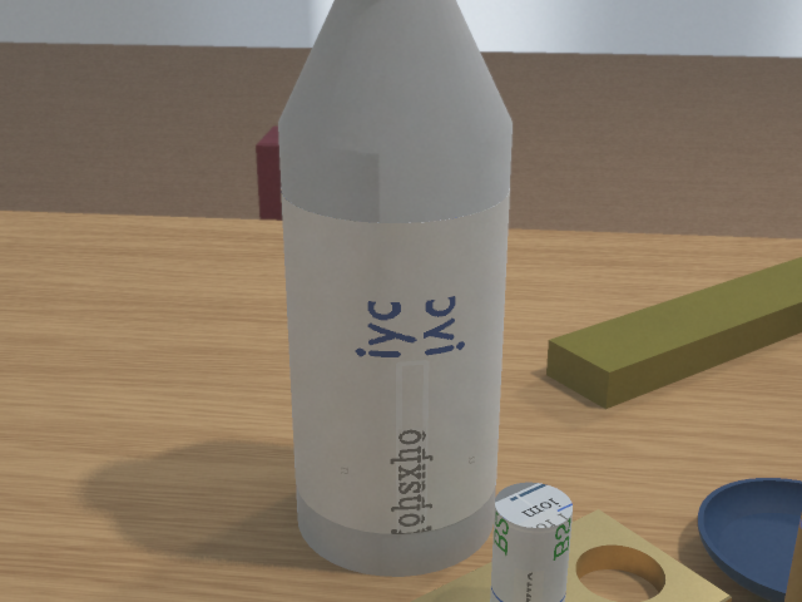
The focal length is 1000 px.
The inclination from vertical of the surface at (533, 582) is 0°.
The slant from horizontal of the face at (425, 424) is 90°.
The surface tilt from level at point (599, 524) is 0°.
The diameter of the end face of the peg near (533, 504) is 0.019 metres.
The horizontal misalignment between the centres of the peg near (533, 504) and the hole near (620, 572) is 0.033 metres.
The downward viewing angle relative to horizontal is 24°.
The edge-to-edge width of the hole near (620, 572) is 0.024 metres.
